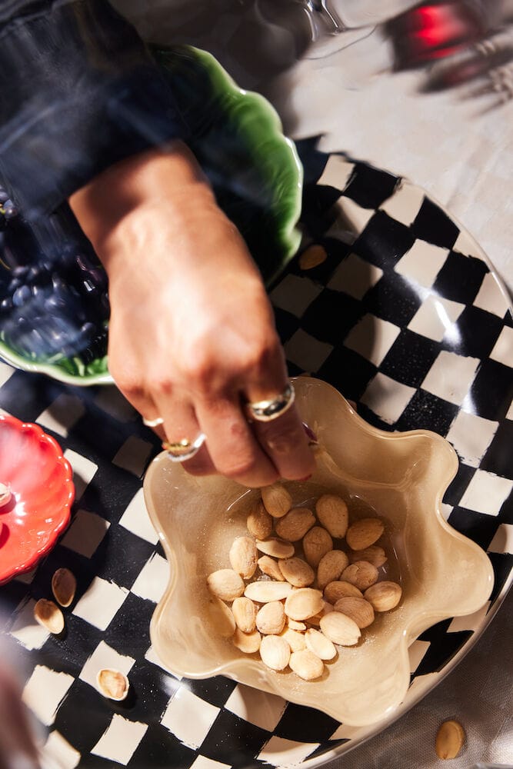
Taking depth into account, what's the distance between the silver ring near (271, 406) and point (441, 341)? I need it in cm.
16.3 cm
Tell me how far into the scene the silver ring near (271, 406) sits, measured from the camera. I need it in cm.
41.3 cm
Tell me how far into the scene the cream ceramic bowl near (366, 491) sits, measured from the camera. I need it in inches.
20.4 in
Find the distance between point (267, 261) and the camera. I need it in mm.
504 mm
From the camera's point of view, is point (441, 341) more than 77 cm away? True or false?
False
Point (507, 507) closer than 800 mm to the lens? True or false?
True
